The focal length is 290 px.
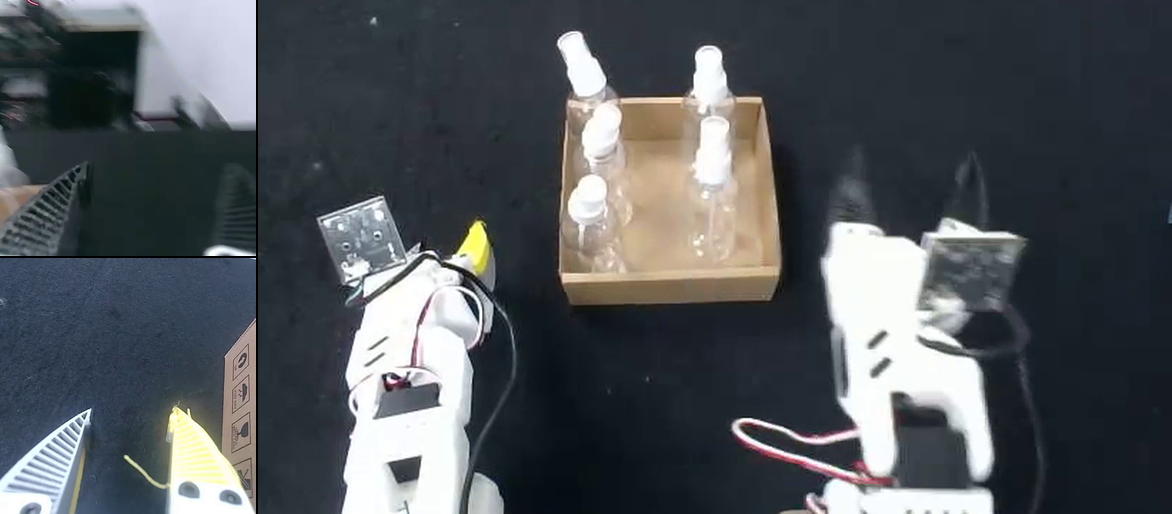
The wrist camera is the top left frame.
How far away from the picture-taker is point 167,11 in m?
1.506

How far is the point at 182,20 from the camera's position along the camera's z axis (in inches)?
59.61

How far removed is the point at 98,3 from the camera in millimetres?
1435

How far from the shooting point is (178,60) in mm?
1607

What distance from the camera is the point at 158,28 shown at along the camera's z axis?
1.548 metres

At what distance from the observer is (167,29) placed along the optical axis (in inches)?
60.75

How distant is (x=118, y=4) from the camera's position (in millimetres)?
1450
